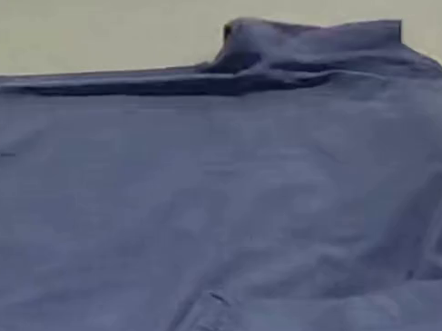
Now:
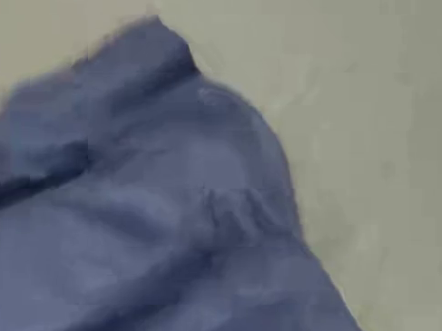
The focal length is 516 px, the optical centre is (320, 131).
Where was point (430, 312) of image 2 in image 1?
out of view
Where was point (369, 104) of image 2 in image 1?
out of view
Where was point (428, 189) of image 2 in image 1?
out of view
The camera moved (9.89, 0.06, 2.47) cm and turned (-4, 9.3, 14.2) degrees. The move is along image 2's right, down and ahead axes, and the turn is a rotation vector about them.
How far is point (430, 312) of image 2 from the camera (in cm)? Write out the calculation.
Match in image 1: out of view, so can't triangulate
Depth ≈ 21.7 cm
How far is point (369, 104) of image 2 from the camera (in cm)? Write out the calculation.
Match in image 1: out of view, so can't triangulate
Depth ≈ 34.2 cm
